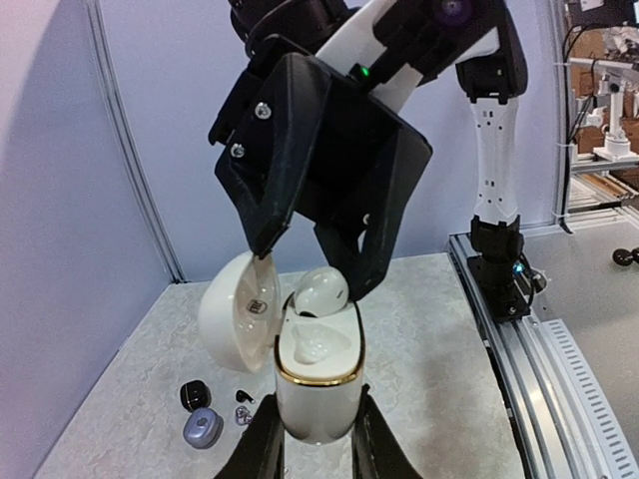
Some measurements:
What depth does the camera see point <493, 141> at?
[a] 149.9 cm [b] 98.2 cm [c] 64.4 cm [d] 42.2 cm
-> d
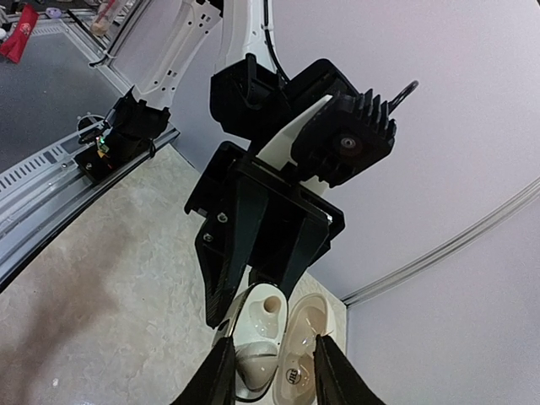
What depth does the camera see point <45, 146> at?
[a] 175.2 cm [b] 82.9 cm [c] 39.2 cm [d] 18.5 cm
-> c
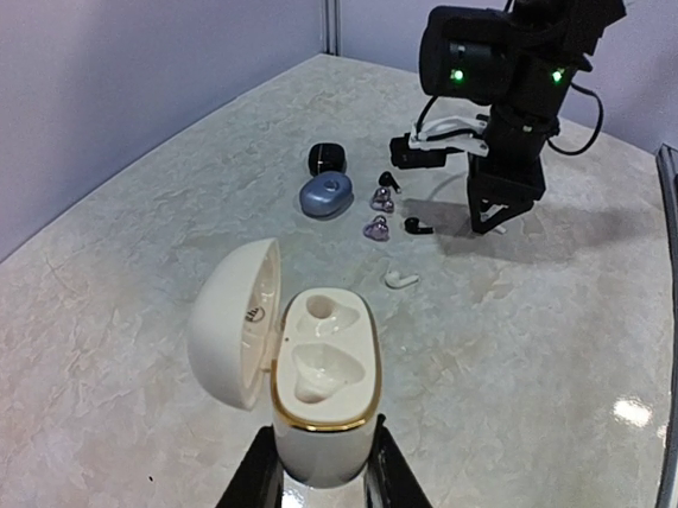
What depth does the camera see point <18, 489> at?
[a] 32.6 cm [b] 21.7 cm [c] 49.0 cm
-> b
